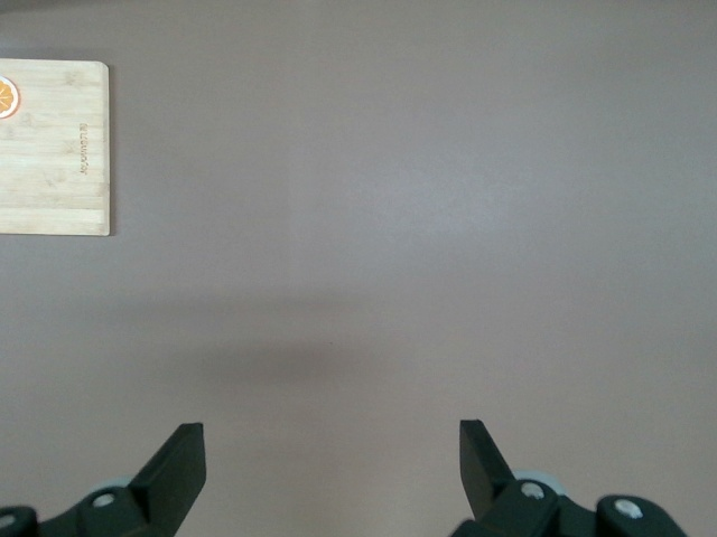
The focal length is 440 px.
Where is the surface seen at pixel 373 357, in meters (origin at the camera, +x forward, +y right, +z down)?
(0.627, 0.018, 0.126)

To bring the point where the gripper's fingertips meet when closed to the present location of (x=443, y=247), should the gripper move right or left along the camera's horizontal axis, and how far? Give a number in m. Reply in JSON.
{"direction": "right", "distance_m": 0.126}

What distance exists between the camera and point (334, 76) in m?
0.600

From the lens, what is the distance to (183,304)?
0.627 m

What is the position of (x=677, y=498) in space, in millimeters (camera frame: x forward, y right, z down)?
(631, 464, 336)

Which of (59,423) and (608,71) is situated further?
(59,423)

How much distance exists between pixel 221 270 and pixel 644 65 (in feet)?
2.150

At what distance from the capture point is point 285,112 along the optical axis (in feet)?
1.984

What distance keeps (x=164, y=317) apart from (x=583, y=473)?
656 mm

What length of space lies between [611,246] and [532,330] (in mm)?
161

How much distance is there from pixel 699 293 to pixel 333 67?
1.995 feet

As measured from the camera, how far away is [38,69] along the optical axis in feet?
1.943

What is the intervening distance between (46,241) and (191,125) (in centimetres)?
27.0

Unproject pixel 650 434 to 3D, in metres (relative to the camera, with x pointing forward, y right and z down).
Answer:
(0.626, 0.421, 0.240)

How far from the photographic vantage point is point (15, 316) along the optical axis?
63.1 centimetres

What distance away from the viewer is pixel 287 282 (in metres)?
0.622

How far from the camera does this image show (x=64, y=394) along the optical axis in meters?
0.639

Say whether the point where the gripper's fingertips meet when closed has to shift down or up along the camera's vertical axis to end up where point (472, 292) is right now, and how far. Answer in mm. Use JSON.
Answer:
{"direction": "up", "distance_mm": 28}

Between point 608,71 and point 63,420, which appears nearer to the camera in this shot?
point 608,71

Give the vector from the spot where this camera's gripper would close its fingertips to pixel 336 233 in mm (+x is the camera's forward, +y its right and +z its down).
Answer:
(452, -24, -112)

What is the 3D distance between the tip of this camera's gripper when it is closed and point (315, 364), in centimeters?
47.5

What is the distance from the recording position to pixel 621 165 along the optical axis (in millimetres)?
600

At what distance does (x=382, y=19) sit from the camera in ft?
1.946

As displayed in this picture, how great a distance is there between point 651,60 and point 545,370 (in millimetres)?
455
